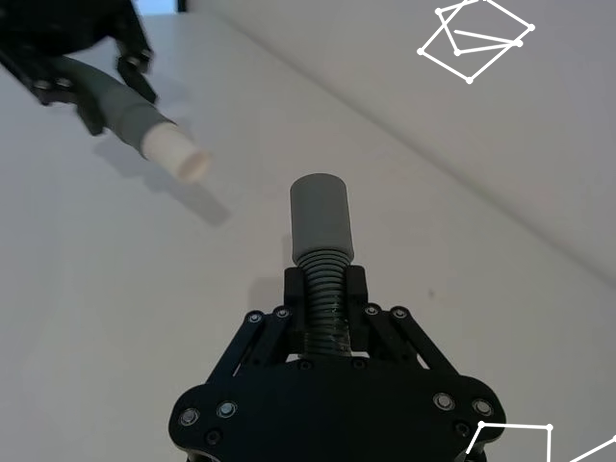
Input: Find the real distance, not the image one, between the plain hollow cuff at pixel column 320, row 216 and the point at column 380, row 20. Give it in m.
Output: 0.324 metres.
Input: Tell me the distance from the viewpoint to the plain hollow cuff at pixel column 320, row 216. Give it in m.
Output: 0.170 metres.
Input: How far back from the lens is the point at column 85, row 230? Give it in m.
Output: 0.293 metres.
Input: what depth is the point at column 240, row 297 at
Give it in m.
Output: 0.267 metres.
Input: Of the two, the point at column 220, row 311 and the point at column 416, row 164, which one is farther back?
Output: The point at column 416, row 164.
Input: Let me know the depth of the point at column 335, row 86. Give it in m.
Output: 0.487 metres.
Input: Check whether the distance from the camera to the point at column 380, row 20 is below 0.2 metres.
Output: No.
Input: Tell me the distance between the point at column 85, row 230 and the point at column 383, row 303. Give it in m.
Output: 0.236 metres.
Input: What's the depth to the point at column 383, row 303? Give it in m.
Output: 0.278 metres.
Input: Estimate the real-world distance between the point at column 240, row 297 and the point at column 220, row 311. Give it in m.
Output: 0.016 metres.
